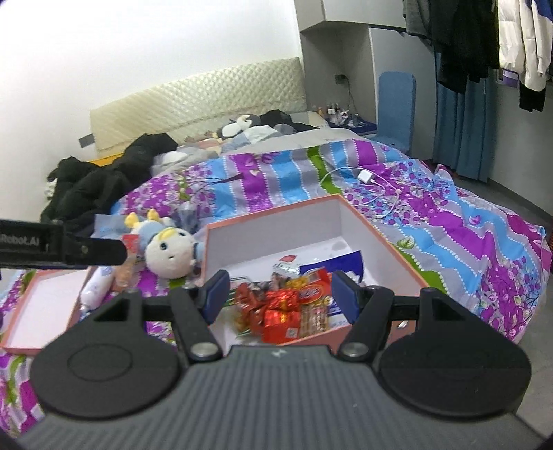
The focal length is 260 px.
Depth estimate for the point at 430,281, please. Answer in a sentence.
The z-distance from the camera to the point at 430,281 is 43 cm.
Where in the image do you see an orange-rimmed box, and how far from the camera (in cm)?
273,212, 58 cm
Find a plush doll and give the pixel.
169,254
